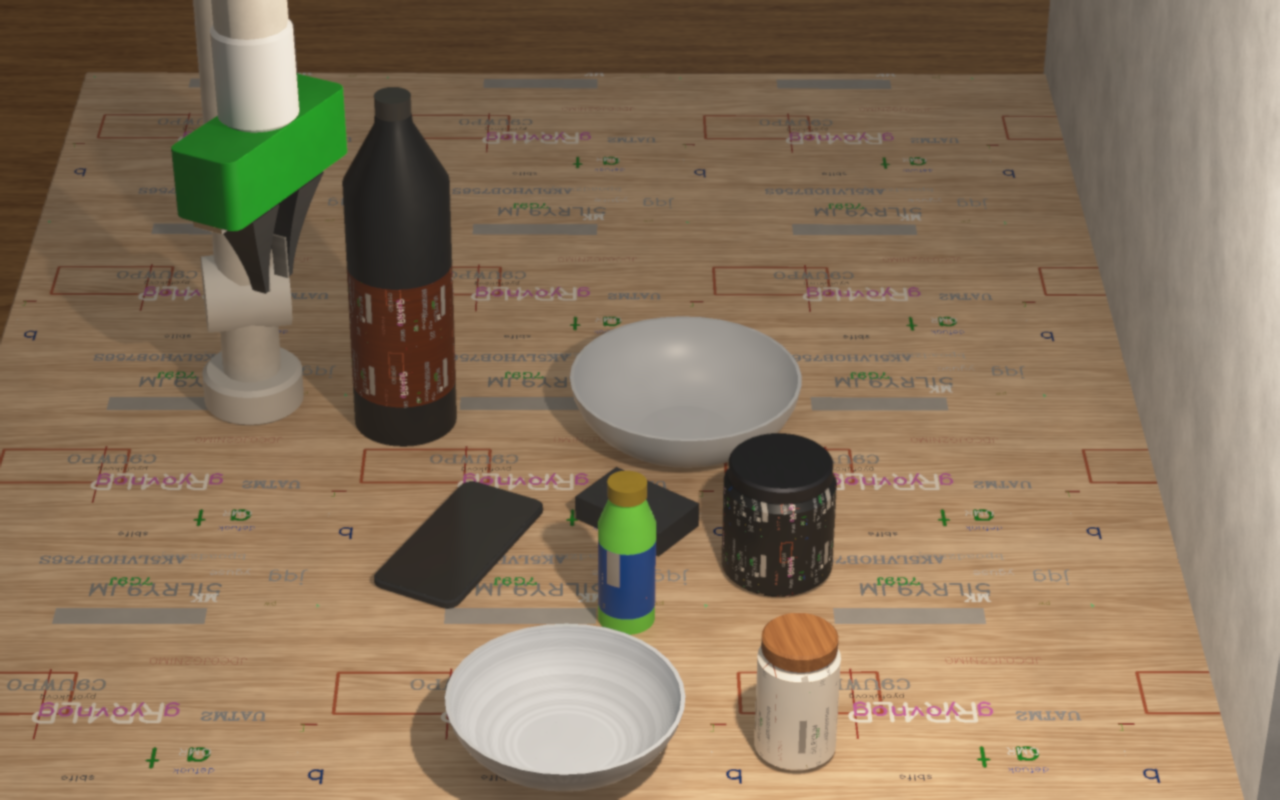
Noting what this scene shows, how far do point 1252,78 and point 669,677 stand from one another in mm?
606

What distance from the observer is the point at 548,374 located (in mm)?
2636

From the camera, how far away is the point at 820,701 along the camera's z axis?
2149 millimetres

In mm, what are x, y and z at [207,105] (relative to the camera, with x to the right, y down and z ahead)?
(-349, -238, 2415)

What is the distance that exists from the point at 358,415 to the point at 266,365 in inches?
3.54

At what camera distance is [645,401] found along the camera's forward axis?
2589mm

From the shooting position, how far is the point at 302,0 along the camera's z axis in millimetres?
5252

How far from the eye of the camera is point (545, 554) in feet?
7.907

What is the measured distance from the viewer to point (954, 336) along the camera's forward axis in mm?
2695

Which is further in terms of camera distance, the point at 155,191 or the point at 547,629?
the point at 155,191

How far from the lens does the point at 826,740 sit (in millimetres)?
2175

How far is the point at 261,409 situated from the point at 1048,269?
75.7 cm

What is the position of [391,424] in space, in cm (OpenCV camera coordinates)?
(-21.0, 2.1, 252.8)

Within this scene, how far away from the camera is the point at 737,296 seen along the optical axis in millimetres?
2751

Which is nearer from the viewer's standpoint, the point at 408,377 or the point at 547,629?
the point at 547,629

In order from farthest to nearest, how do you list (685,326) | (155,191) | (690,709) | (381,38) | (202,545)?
(381,38) > (155,191) > (685,326) > (202,545) > (690,709)

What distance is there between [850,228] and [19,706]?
989 mm
